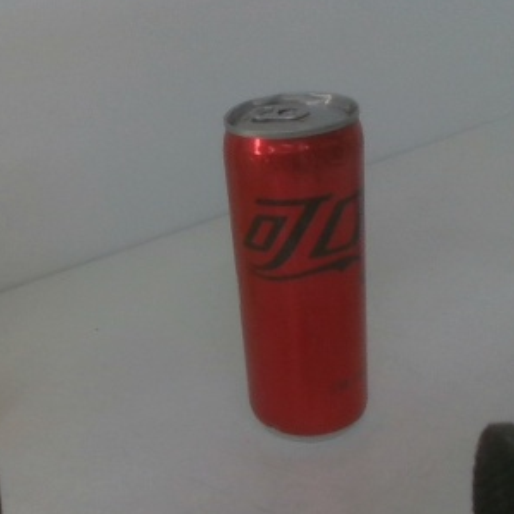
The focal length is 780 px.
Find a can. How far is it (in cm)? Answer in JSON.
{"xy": [298, 263], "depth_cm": 30.8}
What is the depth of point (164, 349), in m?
0.456
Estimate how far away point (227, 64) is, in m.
0.585
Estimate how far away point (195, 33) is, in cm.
56.2
